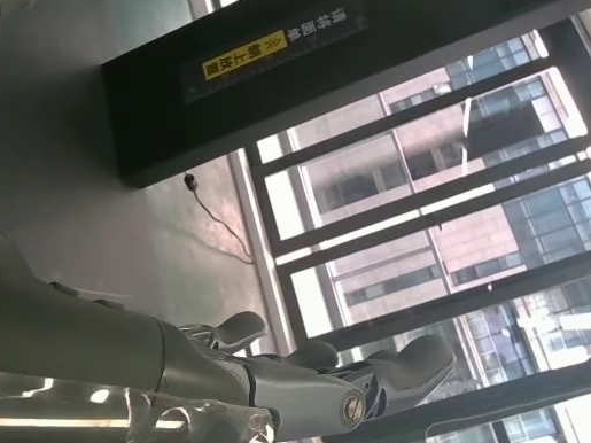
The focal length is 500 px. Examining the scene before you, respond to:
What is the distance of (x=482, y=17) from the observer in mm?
403

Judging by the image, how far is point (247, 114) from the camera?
484 mm

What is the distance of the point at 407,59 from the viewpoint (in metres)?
0.427

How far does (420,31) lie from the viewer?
0.425m

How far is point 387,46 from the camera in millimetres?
437

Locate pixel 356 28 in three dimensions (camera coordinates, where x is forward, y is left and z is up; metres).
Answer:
(0.452, -0.056, 0.177)

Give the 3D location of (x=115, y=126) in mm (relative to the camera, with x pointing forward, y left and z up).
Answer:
(527, 187, 99)

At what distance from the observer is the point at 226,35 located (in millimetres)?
507

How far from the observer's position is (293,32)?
1.570 feet

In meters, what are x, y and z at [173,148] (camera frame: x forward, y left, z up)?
(0.503, 0.121, 0.073)

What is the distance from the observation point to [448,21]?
0.415 m

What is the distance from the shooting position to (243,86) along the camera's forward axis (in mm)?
489
